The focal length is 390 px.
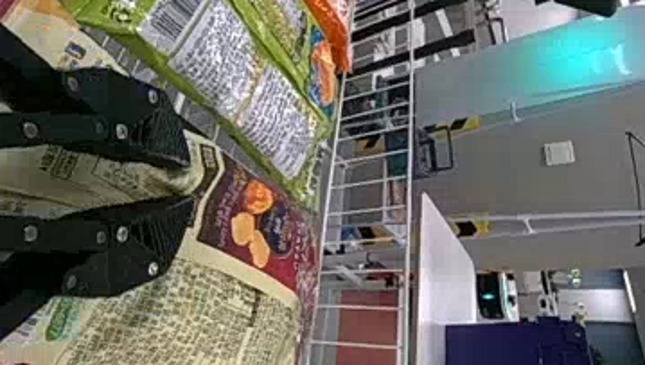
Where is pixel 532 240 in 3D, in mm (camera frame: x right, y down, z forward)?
(1138, 311, 2105)

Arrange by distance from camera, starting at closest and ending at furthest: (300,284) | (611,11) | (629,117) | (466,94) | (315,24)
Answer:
(300,284)
(315,24)
(611,11)
(629,117)
(466,94)

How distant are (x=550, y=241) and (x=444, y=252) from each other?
1251 mm

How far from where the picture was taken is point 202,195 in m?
0.213

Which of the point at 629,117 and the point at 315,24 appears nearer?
the point at 315,24

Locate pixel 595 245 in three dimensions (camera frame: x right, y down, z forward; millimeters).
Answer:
(1452, 335, 2061)

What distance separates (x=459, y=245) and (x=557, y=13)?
683.4 centimetres

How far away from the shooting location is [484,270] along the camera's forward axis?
254.8 centimetres

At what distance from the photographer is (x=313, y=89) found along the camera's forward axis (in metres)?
0.320

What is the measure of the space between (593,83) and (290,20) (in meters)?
2.048

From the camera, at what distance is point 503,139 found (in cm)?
210.9

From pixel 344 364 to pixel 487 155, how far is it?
4.304 ft

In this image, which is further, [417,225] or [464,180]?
[464,180]

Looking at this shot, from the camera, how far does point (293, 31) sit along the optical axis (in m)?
0.295

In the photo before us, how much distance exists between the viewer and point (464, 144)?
2232 millimetres

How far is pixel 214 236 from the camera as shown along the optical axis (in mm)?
213

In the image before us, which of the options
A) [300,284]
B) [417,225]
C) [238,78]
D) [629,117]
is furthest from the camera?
[629,117]

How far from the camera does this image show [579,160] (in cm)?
186.0

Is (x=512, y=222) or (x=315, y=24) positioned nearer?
(x=315, y=24)

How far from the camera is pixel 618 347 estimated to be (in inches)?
346.71

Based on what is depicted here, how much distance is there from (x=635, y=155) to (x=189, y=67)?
210.9 centimetres

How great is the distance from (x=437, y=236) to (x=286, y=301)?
983 mm

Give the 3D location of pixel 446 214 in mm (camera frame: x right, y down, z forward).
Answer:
(675, 176, 2128)
